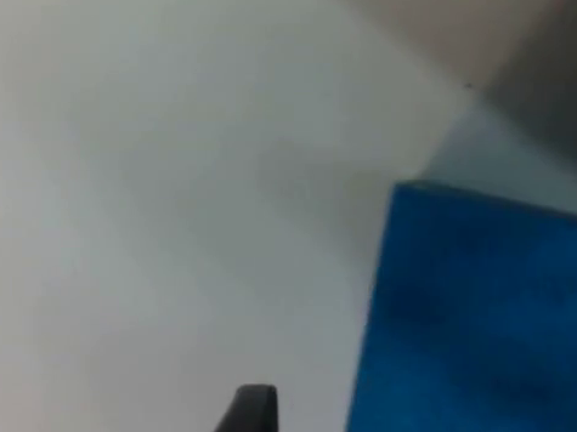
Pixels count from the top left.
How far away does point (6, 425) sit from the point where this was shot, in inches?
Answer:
Looks like 8.1 in.
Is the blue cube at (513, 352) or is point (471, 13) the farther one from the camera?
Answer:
Point (471, 13), I'd say.
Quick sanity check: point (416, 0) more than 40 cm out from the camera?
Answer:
No
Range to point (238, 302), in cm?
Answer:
It's 18.6 cm away.
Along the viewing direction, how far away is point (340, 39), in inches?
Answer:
About 6.9 in.
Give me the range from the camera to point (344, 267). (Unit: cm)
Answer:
Estimated at 17.8 cm.
